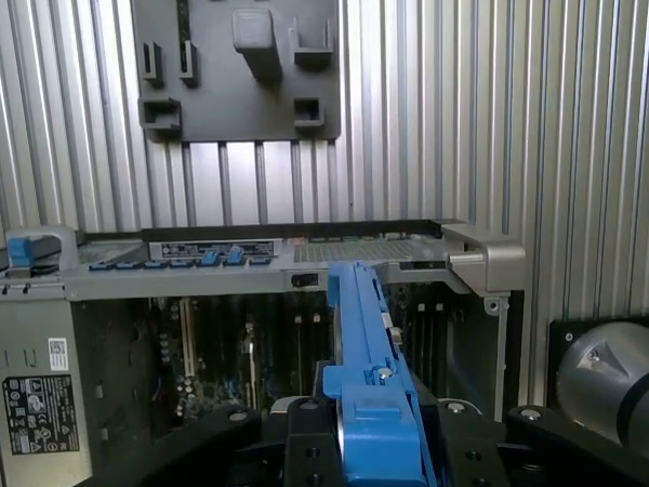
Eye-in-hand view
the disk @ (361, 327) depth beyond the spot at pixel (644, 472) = 3.2 inches
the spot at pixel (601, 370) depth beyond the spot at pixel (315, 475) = 15.6 inches
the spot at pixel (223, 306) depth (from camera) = 18.7 inches
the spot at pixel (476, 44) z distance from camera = 18.4 inches
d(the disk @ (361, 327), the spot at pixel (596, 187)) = 18.1 inches
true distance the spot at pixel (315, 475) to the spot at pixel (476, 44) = 19.5 inches
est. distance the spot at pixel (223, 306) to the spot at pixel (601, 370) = 17.2 inches
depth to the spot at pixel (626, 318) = 20.4 inches
